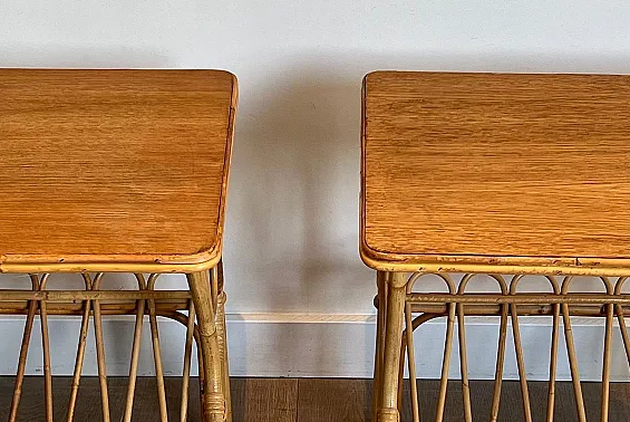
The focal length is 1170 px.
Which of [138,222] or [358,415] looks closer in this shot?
[138,222]

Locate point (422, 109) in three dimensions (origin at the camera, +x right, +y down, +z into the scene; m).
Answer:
(0.14, -0.13, 1.59)

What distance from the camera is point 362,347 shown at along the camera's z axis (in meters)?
2.11

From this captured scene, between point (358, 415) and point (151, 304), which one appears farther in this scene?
point (358, 415)

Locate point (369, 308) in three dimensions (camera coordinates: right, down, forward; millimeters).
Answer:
(98, 175, 2094)

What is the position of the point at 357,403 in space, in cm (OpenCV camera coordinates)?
(8, 34, 209)

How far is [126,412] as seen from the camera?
5.28ft

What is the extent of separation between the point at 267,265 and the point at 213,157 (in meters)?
0.58

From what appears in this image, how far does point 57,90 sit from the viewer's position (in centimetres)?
164

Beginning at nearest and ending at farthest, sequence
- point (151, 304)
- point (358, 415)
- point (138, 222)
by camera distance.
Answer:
point (138, 222) < point (151, 304) < point (358, 415)

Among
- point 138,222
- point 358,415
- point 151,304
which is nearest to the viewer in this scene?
point 138,222

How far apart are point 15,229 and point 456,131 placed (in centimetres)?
58

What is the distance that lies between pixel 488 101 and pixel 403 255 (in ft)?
1.31

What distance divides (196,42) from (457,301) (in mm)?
564

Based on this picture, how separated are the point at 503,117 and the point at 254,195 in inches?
21.1

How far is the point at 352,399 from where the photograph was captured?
2.10 meters

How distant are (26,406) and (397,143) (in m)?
0.96

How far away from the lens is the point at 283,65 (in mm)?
1845

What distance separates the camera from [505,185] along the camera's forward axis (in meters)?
1.42

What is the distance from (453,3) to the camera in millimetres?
1783

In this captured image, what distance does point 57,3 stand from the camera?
1.80 meters

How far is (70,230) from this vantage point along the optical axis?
4.38ft

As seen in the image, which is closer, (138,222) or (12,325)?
(138,222)
